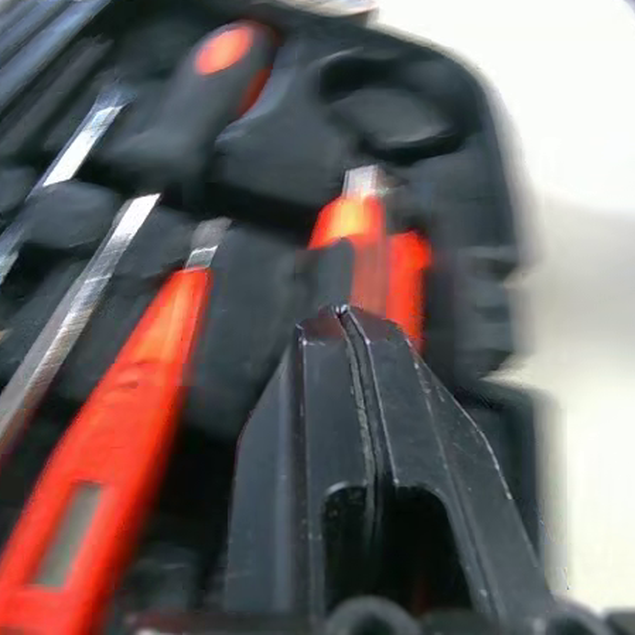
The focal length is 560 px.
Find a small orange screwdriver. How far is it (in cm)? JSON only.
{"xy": [71, 546], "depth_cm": 8.5}
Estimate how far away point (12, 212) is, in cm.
12.8
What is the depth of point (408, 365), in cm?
7.1
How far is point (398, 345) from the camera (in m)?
0.08
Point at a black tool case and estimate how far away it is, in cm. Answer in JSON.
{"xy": [378, 529], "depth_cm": 5.7}
